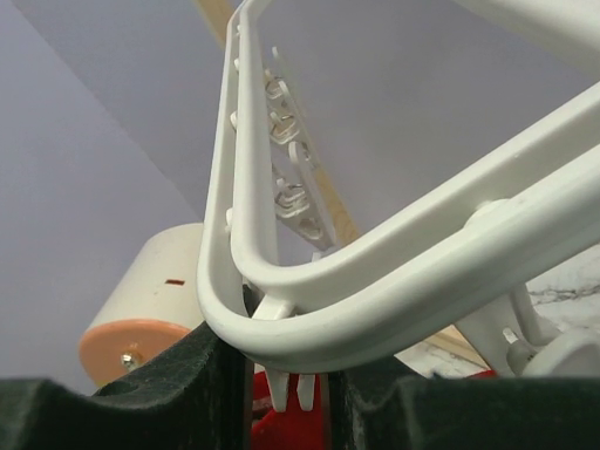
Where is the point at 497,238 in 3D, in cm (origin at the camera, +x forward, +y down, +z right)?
(7.5, 0.2, 3.3)

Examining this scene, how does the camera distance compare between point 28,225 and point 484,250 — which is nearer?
point 484,250

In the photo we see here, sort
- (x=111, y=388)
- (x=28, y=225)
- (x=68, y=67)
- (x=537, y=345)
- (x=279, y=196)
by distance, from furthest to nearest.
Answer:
1. (x=68, y=67)
2. (x=28, y=225)
3. (x=279, y=196)
4. (x=537, y=345)
5. (x=111, y=388)

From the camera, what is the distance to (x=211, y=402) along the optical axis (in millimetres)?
80

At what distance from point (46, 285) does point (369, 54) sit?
20.12 inches

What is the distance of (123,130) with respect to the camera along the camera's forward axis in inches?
29.53

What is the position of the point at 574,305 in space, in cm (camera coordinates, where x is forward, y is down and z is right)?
(51.6, 9.2, 31.5)

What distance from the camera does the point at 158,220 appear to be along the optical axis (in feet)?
2.560

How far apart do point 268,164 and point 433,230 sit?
0.074 meters

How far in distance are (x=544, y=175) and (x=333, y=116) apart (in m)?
0.527

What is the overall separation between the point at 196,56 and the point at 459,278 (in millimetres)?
600

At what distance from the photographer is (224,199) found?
0.436 ft

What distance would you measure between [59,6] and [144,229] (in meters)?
0.334

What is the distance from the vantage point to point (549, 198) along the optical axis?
0.243 feet

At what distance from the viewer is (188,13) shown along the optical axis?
570 mm

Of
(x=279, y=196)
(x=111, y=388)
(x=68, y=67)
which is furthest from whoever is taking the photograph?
(x=68, y=67)

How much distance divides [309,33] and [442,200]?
1.590 ft

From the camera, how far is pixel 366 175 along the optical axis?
63.9 cm

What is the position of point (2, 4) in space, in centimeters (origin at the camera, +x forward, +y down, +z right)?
(62.9, -29.9, -40.2)

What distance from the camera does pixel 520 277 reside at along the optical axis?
7.9cm

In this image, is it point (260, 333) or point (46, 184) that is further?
point (46, 184)

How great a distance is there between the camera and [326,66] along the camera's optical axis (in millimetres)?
544

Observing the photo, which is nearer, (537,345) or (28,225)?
(537,345)
